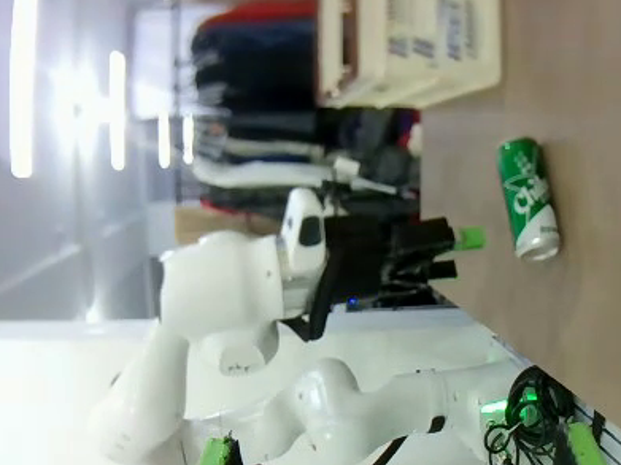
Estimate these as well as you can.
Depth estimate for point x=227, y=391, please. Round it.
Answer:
Around 1.64 meters
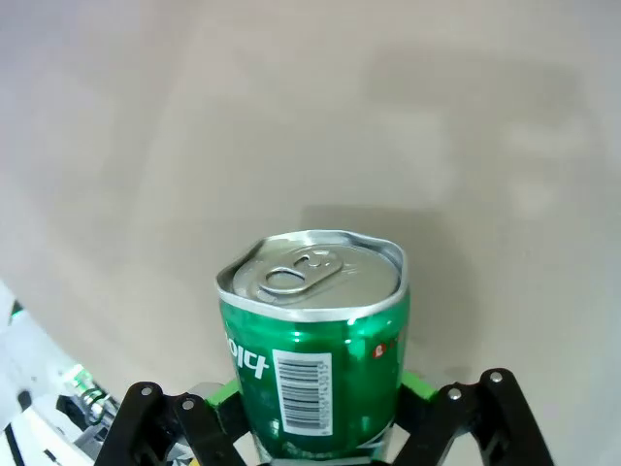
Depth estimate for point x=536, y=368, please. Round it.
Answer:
Around 0.14 meters
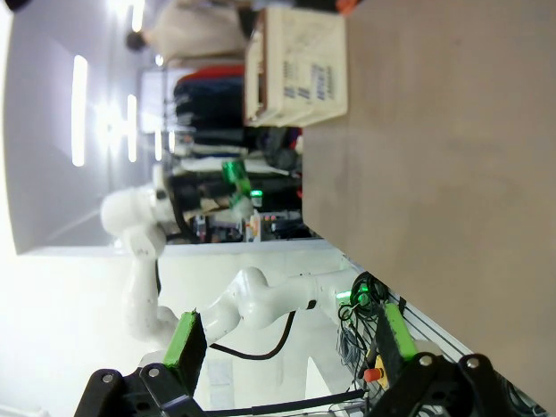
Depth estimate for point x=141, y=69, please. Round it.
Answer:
Around 3.04 meters
